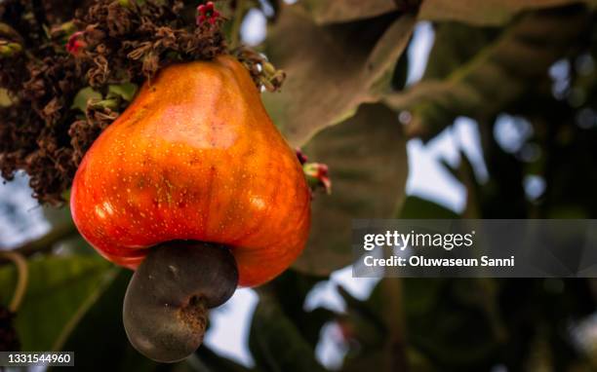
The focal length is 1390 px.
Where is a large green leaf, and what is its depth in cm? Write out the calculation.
Location: (488, 67)
Edge pixels: (396, 108), (587, 15)
Span in the image = sqrt((587 - 396)^2 + (108 - 15)^2) = 212 px
True span ≈ 9.3 cm
Depth = focal length * true span / span in the image = 1390 * 9.3 / 212 = 61.0 cm
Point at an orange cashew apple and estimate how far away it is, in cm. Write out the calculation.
Location: (193, 193)
Edge pixels: (158, 359), (222, 55)
Span in the image = sqrt((222 - 158)^2 + (359 - 55)^2) = 311 px
True span ≈ 8.3 cm
Depth = focal length * true span / span in the image = 1390 * 8.3 / 311 = 37.1 cm
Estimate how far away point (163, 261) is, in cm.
37.2
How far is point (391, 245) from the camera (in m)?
0.47
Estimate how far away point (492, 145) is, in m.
0.65
